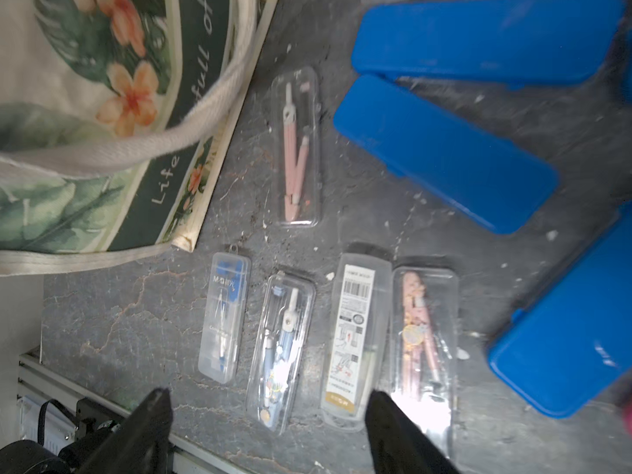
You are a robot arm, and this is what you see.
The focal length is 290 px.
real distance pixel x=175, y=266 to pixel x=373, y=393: 31.6cm
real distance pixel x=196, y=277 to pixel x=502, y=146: 30.9cm
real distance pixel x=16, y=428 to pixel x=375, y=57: 81.5cm
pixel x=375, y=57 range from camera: 25.1cm
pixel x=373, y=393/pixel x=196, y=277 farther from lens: pixel x=196, y=277
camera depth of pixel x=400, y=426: 7.9cm
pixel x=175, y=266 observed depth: 34.6cm
